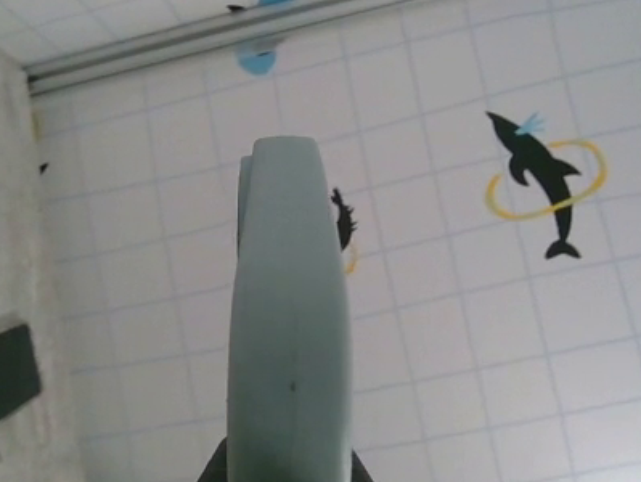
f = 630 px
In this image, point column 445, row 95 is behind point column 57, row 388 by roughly 115 millimeters.
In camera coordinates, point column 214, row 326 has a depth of 736 millimeters.
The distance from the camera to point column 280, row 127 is 755 millimeters.
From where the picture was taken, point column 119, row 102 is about 770 millimeters away.
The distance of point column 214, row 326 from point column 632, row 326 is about 467 millimeters.
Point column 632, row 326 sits 712 millimeters from the camera.
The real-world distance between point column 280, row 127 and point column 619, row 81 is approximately 389 millimeters.
